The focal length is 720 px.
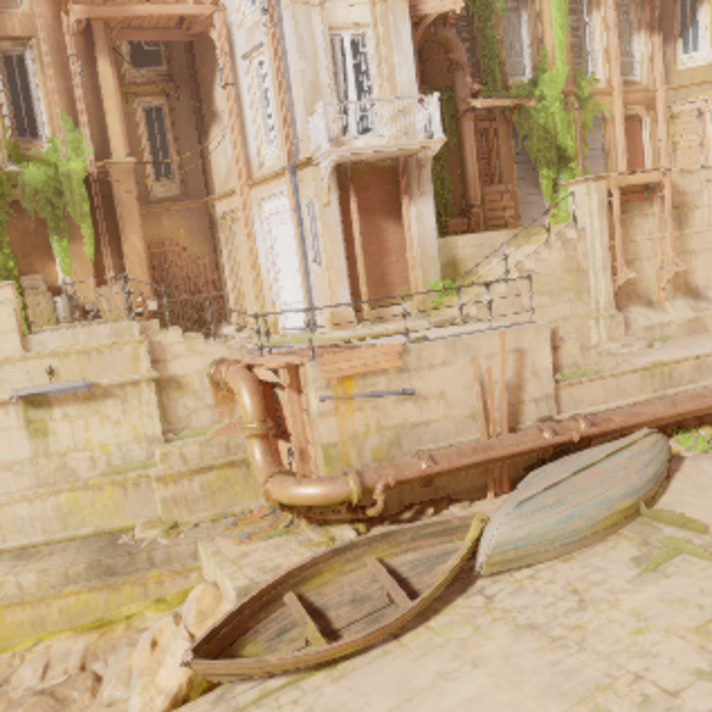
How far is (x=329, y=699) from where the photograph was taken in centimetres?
1010

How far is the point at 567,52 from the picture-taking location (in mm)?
25765

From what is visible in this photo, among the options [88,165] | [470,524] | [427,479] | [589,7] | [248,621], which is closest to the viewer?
[248,621]

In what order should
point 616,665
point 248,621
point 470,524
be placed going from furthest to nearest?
point 470,524 → point 248,621 → point 616,665

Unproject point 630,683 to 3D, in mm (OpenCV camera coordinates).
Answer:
(3316, 4061, 9026)

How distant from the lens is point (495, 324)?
1658cm

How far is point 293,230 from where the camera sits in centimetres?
2049

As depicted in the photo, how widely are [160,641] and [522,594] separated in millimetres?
6249

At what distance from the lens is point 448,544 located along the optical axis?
12669mm

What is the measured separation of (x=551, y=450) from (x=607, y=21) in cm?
1893

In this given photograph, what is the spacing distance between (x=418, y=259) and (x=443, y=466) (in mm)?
8355

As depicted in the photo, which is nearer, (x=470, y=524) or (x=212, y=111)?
(x=470, y=524)

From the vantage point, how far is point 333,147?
64.4ft

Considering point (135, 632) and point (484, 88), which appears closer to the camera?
point (135, 632)

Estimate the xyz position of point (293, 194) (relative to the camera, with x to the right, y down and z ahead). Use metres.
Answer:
(-1.78, -4.25, 19.37)

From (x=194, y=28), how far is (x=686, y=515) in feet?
61.7

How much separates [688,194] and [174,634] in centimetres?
1813

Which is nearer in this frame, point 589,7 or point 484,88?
point 484,88

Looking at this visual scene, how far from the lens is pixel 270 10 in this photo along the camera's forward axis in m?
19.2

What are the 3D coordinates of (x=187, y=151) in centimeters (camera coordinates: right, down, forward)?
(-560, -659, 2339)

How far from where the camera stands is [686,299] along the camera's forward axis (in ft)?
70.7

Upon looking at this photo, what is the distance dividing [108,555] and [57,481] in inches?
97.1

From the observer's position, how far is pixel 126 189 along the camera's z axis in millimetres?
20779
